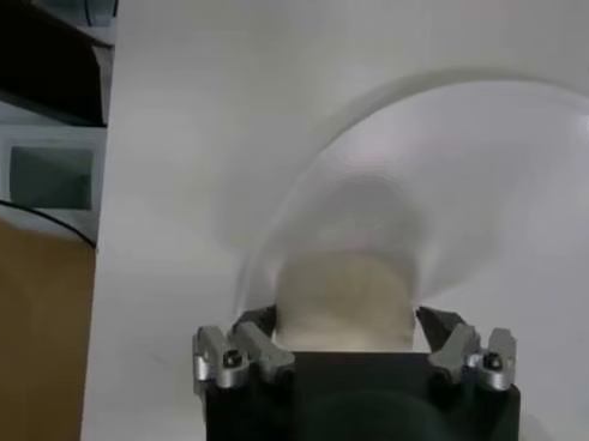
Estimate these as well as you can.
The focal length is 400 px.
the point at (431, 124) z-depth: 240 millimetres
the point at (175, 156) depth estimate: 271 millimetres
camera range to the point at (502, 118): 236 millimetres
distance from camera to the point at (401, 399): 134 millimetres
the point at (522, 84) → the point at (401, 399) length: 204 millimetres
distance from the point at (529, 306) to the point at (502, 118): 118 millimetres
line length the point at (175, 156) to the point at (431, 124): 166 millimetres
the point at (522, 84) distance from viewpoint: 233 millimetres
